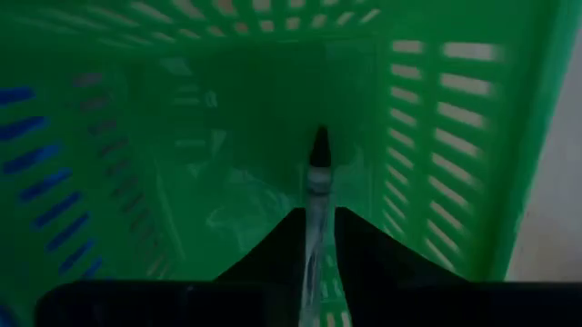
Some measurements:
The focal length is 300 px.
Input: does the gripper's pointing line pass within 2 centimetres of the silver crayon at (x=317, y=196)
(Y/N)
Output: Y.
